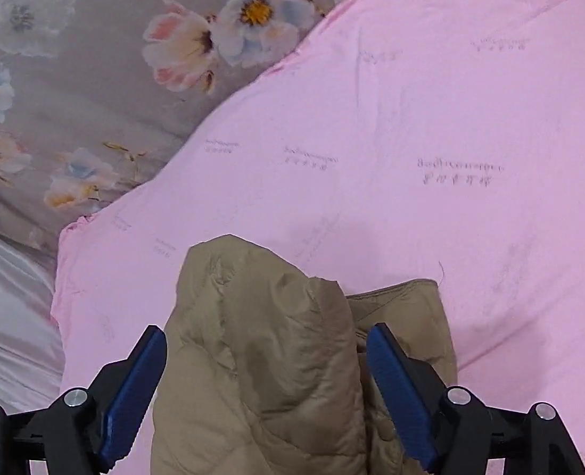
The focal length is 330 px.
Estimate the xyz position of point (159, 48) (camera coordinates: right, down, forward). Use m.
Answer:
(-0.260, -0.387, 0.549)

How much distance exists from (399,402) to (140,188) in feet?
2.850

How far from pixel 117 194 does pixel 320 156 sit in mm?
667

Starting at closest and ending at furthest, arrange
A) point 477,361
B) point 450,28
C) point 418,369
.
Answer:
point 418,369, point 477,361, point 450,28

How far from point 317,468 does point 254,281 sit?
0.102 m

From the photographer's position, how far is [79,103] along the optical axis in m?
0.580

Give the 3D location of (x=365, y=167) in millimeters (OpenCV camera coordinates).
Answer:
(90, -85, 390)

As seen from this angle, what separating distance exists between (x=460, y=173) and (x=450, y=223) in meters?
0.059

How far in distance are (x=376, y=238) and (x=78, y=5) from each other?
0.653 metres

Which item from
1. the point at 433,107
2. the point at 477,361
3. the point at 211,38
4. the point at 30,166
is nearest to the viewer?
the point at 477,361

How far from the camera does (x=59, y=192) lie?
30.23 inches

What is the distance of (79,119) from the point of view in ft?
2.009

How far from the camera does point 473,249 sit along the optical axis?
0.260 m

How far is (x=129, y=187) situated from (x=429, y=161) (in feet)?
2.591

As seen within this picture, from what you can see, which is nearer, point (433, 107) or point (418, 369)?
point (418, 369)

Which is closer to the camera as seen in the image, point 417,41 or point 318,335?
point 318,335

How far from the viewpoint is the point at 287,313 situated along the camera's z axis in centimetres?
14.4

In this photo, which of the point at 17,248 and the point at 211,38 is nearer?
the point at 211,38

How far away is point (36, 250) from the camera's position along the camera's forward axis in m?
0.786

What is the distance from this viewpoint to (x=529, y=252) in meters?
0.223

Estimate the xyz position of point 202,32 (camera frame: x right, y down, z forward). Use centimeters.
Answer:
(-17.2, -41.4, 55.2)

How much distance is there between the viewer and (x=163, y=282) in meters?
0.558

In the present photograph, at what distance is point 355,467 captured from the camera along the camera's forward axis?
0.447 feet
